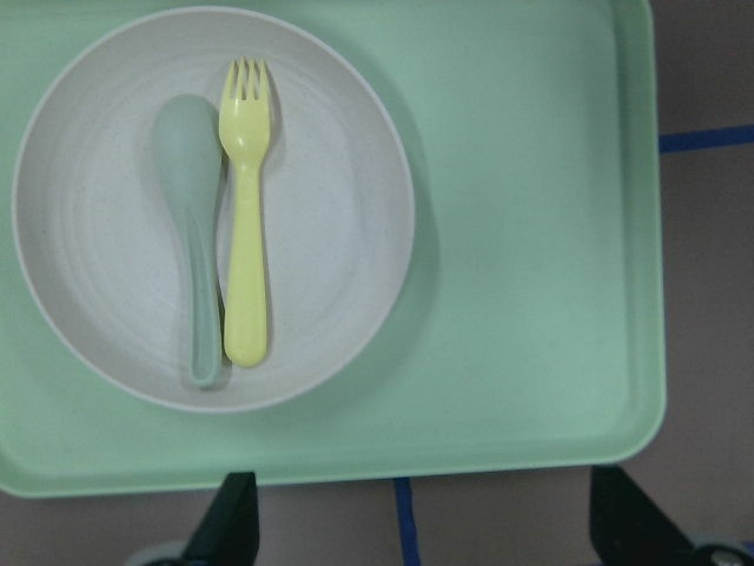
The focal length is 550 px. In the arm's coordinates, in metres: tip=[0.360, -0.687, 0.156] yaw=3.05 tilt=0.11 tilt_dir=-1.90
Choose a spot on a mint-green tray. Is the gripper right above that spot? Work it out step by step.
Mint-green tray: at (516, 356)
Going straight down, the gripper lands at: (397, 392)
Error right in the picture ≈ 0.065 m
Error up in the picture ≈ 0.018 m
Picture right, in the arm's axes = (cos(yaw), sin(yaw)) = (cos(3.05), sin(3.05)) = (-0.996, 0.091)
Picture up, in the arm's axes = (-sin(yaw), cos(yaw)) = (-0.091, -0.996)
Move = error right * picture right + error up * picture up = 0.065 * (-0.996, 0.091) + 0.018 * (-0.091, -0.996) = (-0.066, -0.012) m
Goal = tip + move = (0.360, -0.687) + (-0.066, -0.012) = (0.294, -0.699) m
Length of the move = sqrt((-0.066)^2 + (-0.012)^2) = 0.067 m
Lined up (within 0.02 m)? 0.067 >= 0.02, so no
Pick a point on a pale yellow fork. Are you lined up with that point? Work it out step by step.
Pale yellow fork: at (244, 106)
Going straight down, the gripper lands at: (397, 392)
Error right in the picture ≈ -0.074 m
Error up in the picture ≈ 0.148 m
Picture right, in the arm's axes = (cos(yaw), sin(yaw)) = (cos(3.05), sin(3.05)) = (-0.996, 0.091)
Picture up, in the arm's axes = (-sin(yaw), cos(yaw)) = (-0.091, -0.996)
Move = error right * picture right + error up * picture up = -0.074 * (-0.996, 0.091) + 0.148 * (-0.091, -0.996) = (0.060, -0.154) m
Goal = tip + move = (0.360, -0.687) + (0.060, -0.154) = (0.420, -0.841) m
Length of the move = sqrt(0.060^2 + (-0.154)^2) = 0.165 m
Lined up (within 0.02 m)? 0.165 >= 0.02, so no
